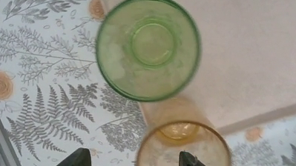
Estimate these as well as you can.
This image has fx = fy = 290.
### Along the tool's pointing axis, how far past the tip is the amber translucent plastic tumbler located at 158,164?
Approx. 6.7 centimeters.

### How far should the hand move laterally to line up with the flat pale pink rectangular tray located at 268,29?
Right 15.9 centimeters.

### Figure out whether the amber translucent plastic tumbler located at 158,164 lies left or right of the hand.
Right.

### Given the gripper's current pointing direction, how far ahead of the fingertips is the flat pale pink rectangular tray located at 268,29?
Approx. 22.5 centimeters.

